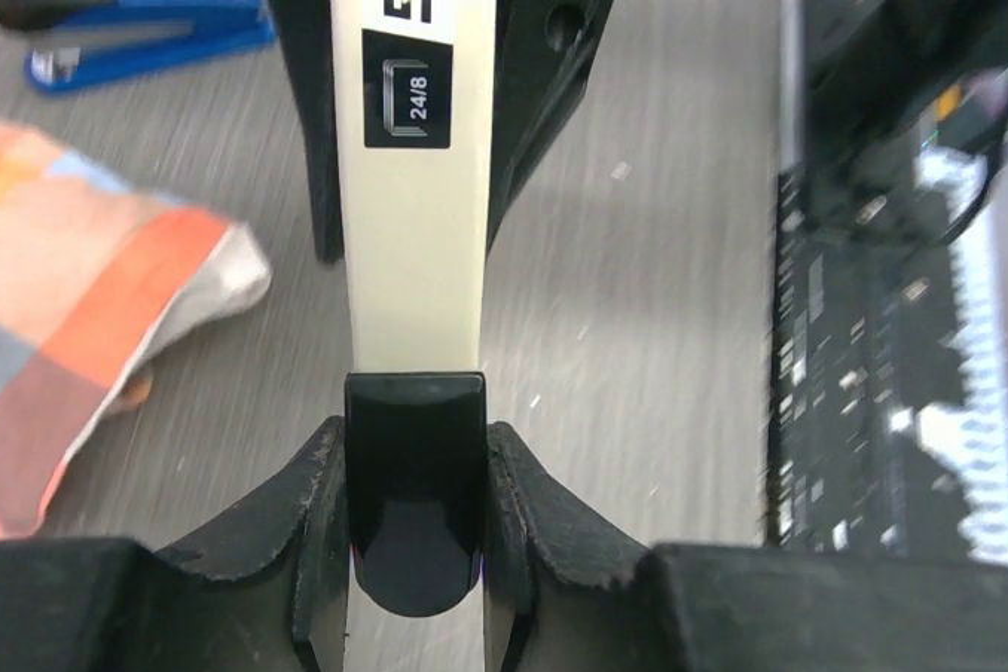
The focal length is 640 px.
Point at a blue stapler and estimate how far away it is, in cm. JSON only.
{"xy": [104, 40], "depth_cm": 38.6}
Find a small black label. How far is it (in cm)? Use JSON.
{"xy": [406, 63], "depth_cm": 9.4}
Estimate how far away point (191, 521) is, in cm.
32.3
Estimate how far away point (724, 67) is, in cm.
42.5
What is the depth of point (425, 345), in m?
0.113
